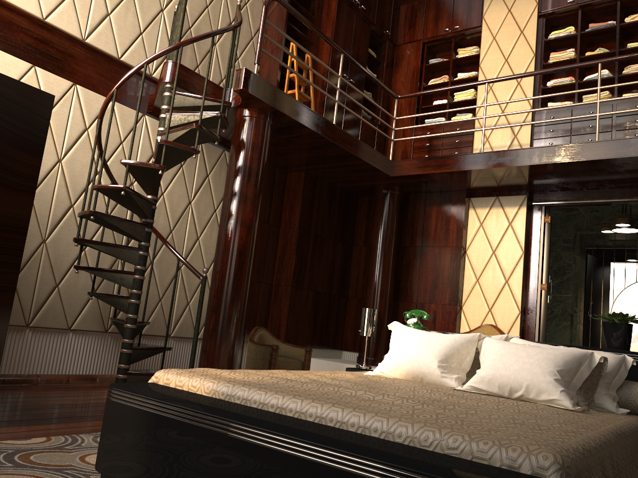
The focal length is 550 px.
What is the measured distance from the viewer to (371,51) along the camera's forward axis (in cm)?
663

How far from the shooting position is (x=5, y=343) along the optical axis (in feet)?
12.0

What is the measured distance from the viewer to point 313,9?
608cm

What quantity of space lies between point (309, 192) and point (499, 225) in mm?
1987

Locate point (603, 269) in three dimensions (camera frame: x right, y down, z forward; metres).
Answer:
(3.47, 0.38, 6.75)

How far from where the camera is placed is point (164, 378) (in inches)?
79.6

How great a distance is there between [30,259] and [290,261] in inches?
100

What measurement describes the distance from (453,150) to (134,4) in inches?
141

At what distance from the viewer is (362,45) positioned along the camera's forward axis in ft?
20.9

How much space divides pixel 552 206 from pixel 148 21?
13.6ft

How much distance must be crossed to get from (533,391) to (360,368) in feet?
4.78

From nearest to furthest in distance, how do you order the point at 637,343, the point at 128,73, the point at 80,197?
the point at 128,73 → the point at 80,197 → the point at 637,343

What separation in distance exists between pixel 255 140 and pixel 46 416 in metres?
2.36

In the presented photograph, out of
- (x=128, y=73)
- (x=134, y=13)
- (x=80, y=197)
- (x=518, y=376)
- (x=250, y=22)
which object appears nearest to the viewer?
(x=518, y=376)

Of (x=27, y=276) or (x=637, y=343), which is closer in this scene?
(x=27, y=276)

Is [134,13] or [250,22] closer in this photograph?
[134,13]

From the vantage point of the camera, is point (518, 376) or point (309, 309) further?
point (309, 309)

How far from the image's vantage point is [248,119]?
4239 millimetres

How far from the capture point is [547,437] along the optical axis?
1461 millimetres

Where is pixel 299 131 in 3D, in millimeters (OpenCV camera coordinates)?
(-165, -908, 4643)

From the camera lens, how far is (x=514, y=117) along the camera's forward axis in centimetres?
577

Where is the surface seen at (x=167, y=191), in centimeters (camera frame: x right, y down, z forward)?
(-129, -40, 468)

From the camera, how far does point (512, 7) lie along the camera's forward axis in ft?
19.8
